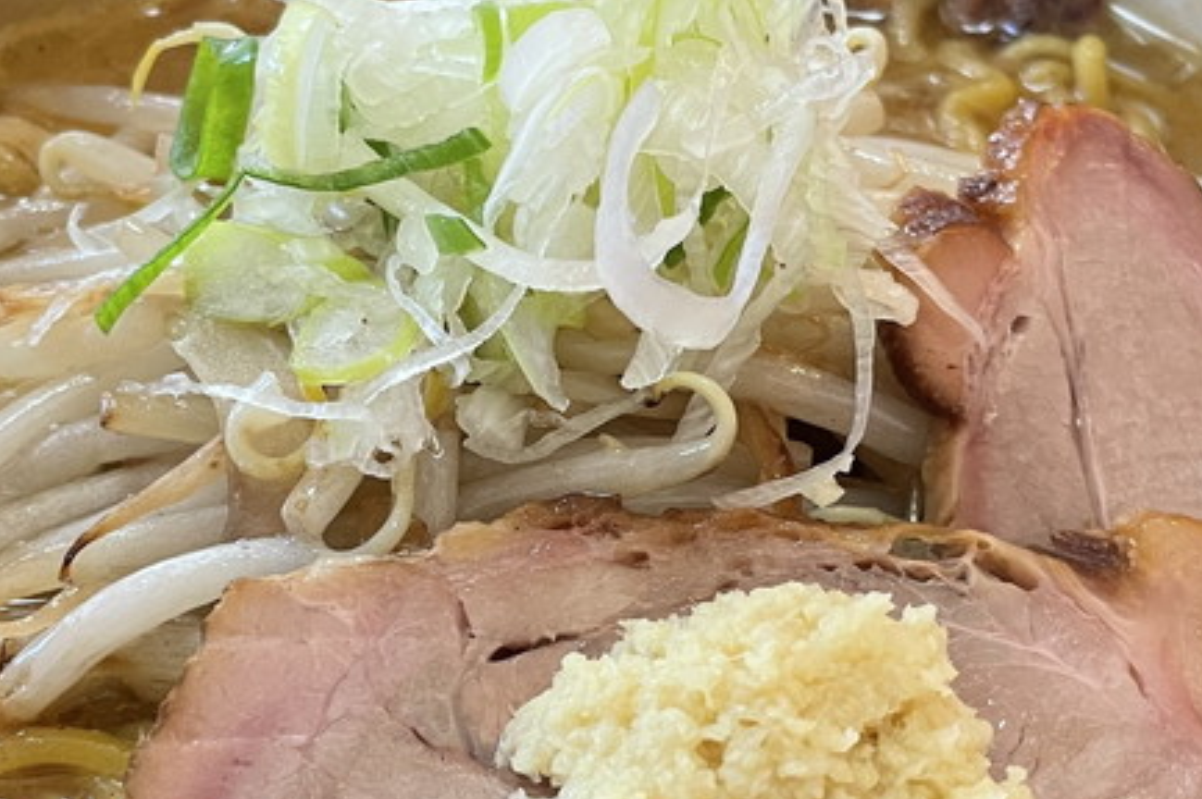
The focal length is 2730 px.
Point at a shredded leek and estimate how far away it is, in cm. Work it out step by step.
Pixel: (539, 156)
Opposite edges: (112, 312), (867, 34)
Span in the image = sqrt((867 - 112)^2 + (312 - 34)^2) = 805 px
True span ≈ 6.3 cm
Distance = focal length * true span / span in the image = 2730 * 6.3 / 805 = 21.4 cm
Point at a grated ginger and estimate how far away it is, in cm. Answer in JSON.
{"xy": [778, 778], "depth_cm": 18.0}
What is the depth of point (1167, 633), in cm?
20.6
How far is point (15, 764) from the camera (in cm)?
21.2
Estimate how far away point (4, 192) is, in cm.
26.0
